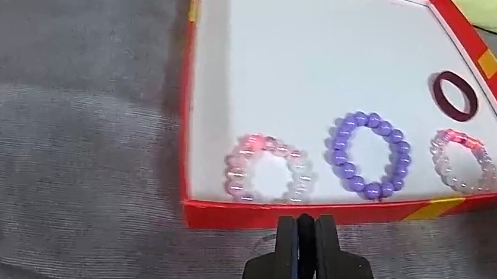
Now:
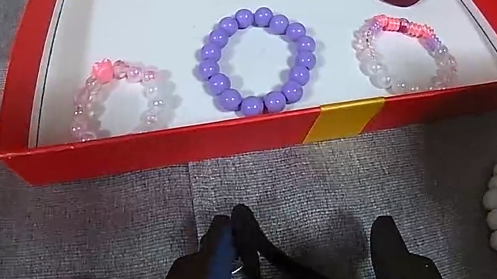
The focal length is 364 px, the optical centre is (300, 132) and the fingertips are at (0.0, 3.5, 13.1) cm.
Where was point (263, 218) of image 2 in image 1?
[376, 270]
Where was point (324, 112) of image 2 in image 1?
[428, 204]
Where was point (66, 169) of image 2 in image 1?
[231, 222]
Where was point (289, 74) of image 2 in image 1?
[393, 169]
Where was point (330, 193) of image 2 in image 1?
[419, 256]
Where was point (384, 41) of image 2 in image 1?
[450, 149]
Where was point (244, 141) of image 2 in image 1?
[366, 216]
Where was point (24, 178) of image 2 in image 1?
[187, 221]
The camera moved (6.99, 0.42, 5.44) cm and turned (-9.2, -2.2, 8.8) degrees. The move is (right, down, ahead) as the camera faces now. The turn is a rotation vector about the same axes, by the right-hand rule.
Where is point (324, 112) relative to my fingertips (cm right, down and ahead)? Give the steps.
In image 1: (428, 204)
Lens distortion: too large to triangulate
Depth ≈ 12.9 cm
Right of the camera = (x - centre x) * depth / focal length = (324 - 300) * 12.9 / 364 = 0.9 cm
Down from the camera = (y - centre y) * depth / focal length = (112 - 132) * 12.9 / 364 = -0.7 cm
From the fingertips = (right, down, depth) - fingertips = (0.9, -0.7, 12.9) - (0.0, 3.5, 13.1) = (0.9, -4.2, -0.2) cm
Between the fingers? no
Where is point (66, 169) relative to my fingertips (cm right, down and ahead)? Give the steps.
In image 1: (231, 222)
Lens distortion: too large to triangulate
Depth ≈ 11.7 cm
Right of the camera ≈ -8.9 cm
Down from the camera ≈ 1.4 cm
From the fingertips = (right, down, depth) - fingertips = (-8.9, 1.4, 11.7) - (0.0, 3.5, 13.1) = (-8.9, -2.1, -1.4) cm
Between the fingers? no
